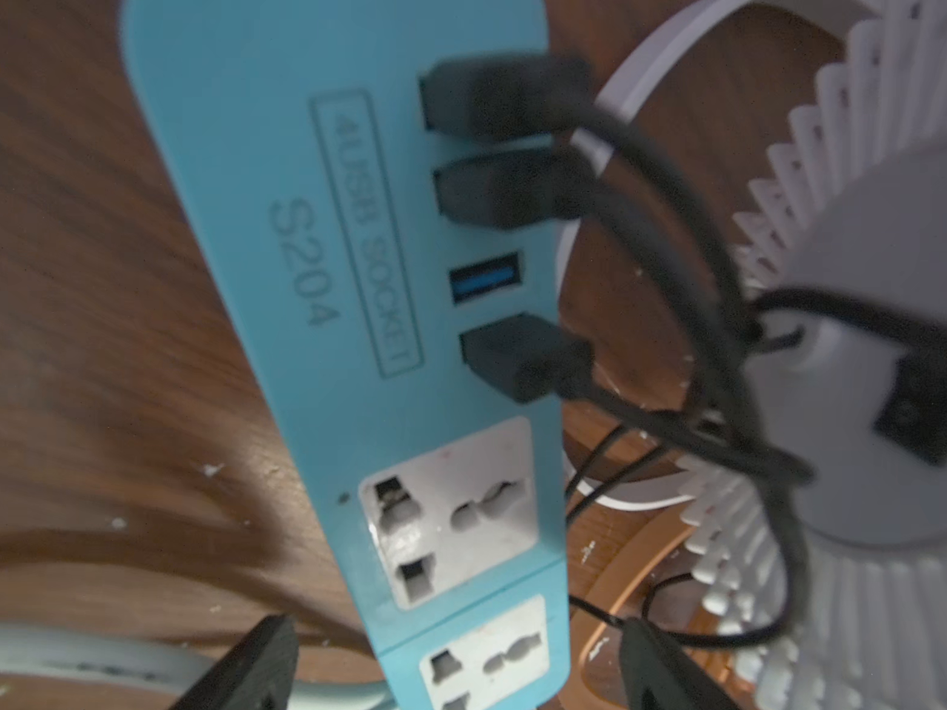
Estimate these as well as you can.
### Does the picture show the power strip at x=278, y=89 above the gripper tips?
Yes.

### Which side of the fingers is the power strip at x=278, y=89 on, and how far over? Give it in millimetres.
My estimate is 21 mm to the left.

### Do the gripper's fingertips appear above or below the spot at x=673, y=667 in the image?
In the image, the gripper's fingertips are above the spot at x=673, y=667.

